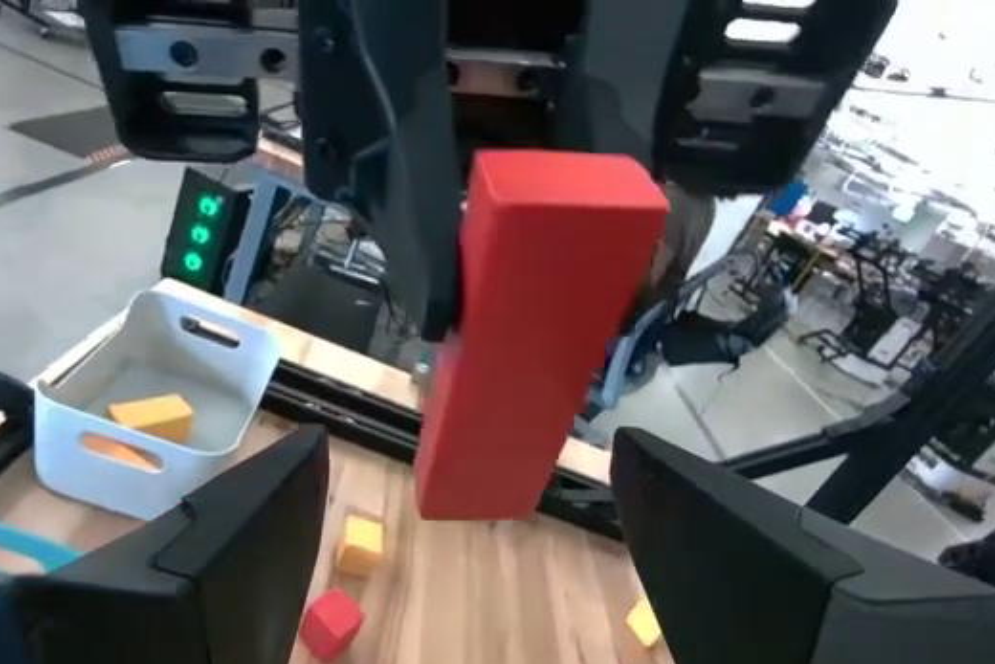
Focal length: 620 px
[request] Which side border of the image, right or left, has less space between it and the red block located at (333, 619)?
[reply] left
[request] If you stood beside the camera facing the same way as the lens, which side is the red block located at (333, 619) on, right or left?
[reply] left
